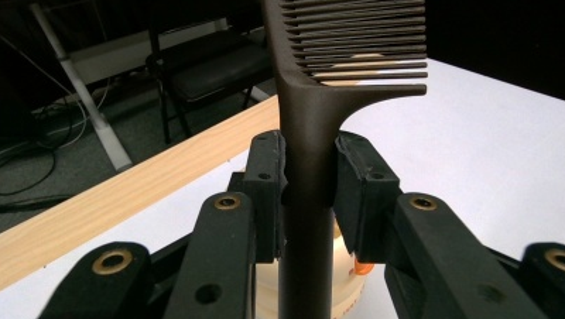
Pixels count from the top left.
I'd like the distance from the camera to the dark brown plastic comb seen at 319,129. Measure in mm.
98 mm
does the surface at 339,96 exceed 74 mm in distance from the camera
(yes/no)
yes
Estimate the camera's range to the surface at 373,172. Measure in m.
0.080 m
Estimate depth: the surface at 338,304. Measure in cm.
19.8 cm
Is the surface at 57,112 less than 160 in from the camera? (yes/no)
yes
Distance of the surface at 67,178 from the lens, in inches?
50.5 in
